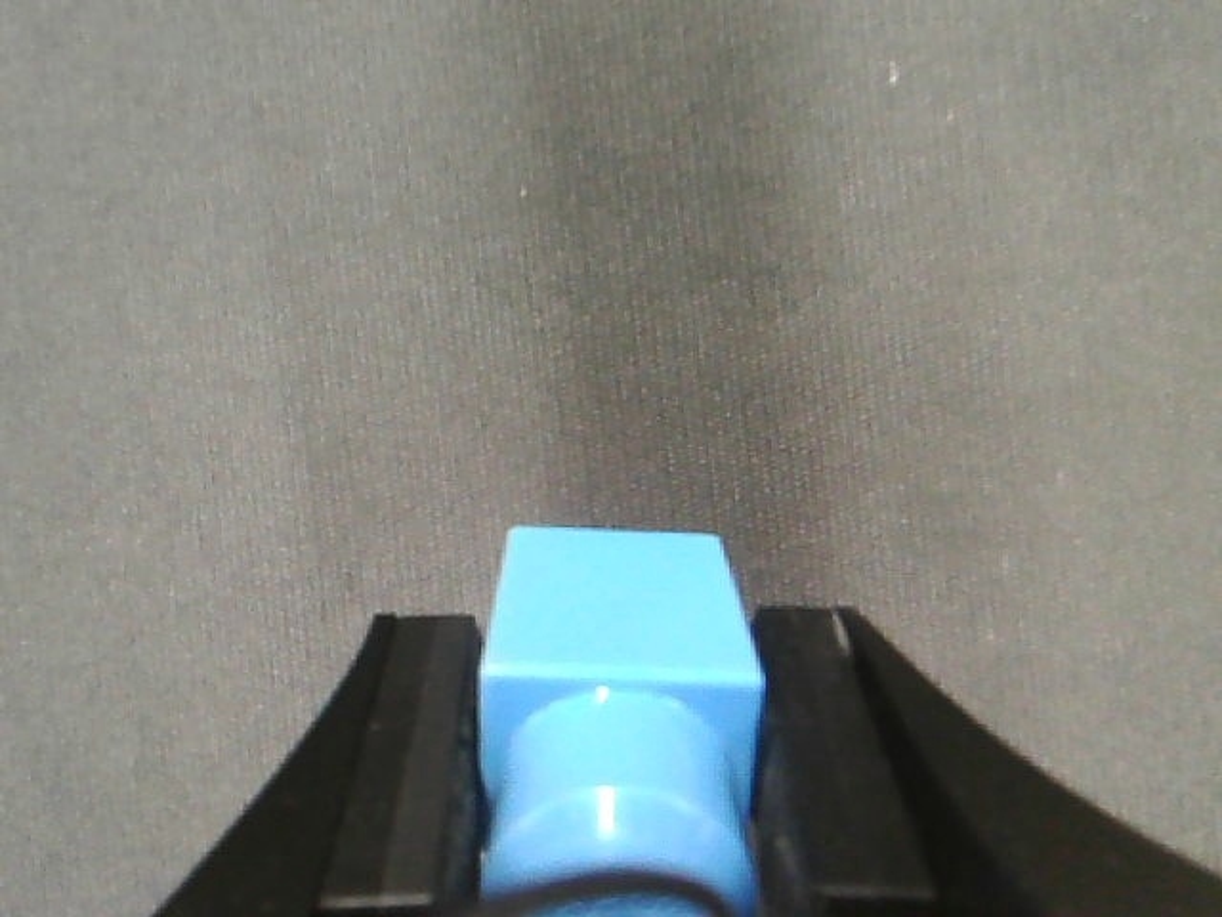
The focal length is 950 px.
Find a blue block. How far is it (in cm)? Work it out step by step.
Location: (621, 679)
Endpoints: (480, 713), (757, 724)
Apparent size = sqrt((757 - 480)^2 + (724 - 713)^2) = 277 px
Physical size: about 2.6 cm
Depth = focal length * physical size / apparent size = 950 * 2.6 / 277 = 8.9 cm
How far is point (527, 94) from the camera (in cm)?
23.6
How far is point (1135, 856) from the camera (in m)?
0.07
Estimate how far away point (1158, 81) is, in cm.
22.1
